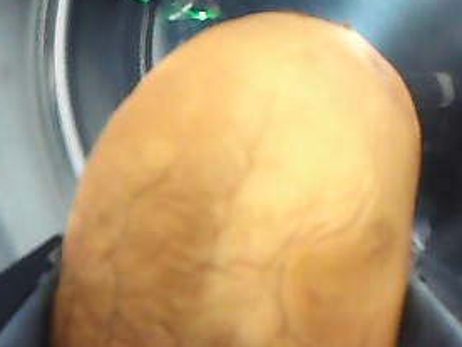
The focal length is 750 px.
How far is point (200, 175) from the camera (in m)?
0.094
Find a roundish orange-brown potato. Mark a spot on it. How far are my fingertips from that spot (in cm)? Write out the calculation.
Where the fingertips would meet: at (235, 254), depth ≈ 13.4 cm
Roundish orange-brown potato: at (228, 315), depth ≈ 9.0 cm
Ahead = object depth - fingertip depth = 9.0 - 13.4 = -4.4 cm
Right of the fingertips ≈ -0.1 cm
Down from the fingertips ≈ -0.1 cm
Total distance = √(ahead² + right² + down²) = √((-4.4)² + (-0.1)² + (-0.1)²) = 4.4 cm
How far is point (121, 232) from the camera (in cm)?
9.6
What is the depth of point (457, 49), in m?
0.232
